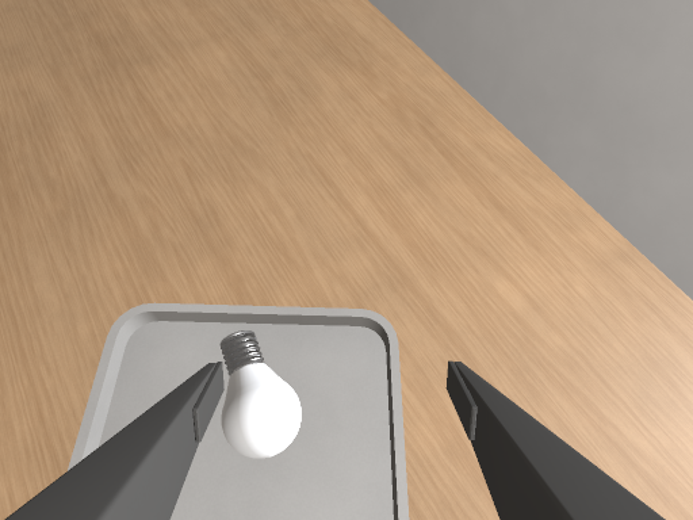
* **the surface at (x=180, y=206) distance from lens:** 22.3 cm
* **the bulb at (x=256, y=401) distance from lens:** 14.7 cm
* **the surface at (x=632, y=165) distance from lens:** 41.8 cm
